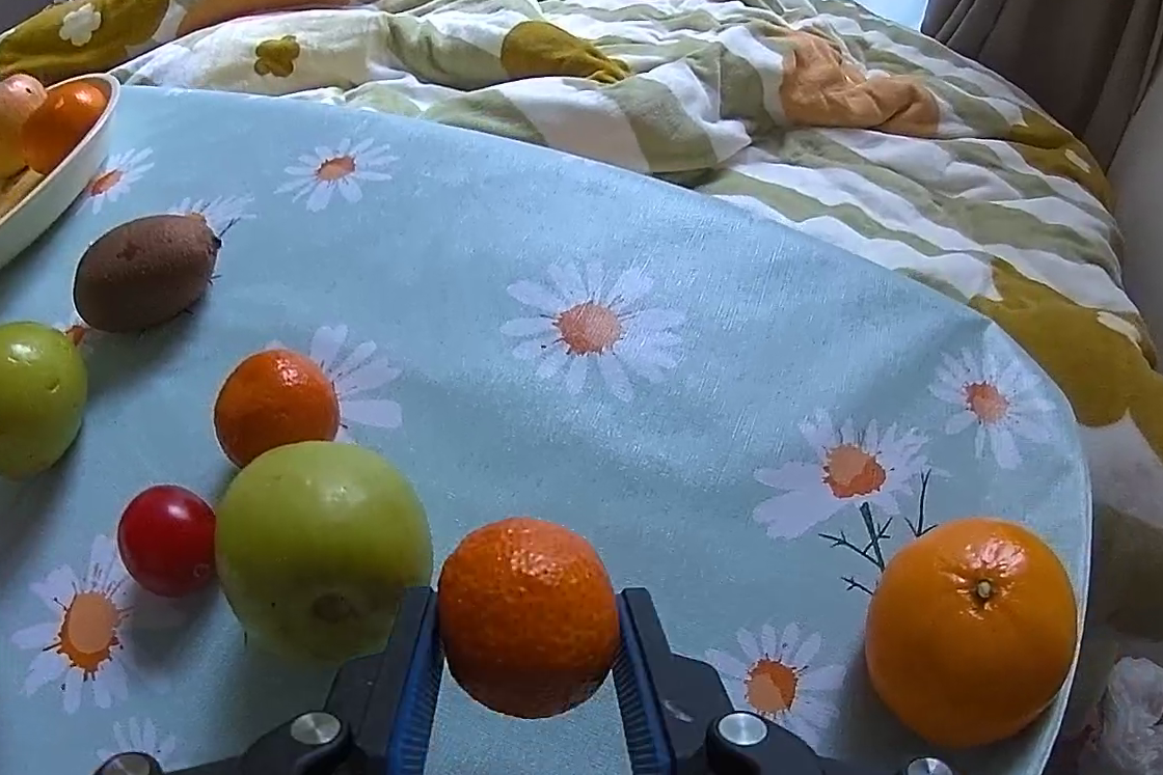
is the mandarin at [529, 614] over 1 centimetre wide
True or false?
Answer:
true
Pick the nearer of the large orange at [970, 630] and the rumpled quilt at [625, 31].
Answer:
the large orange
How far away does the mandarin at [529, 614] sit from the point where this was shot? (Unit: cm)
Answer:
10 centimetres
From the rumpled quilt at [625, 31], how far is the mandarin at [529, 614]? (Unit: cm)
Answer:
85 centimetres
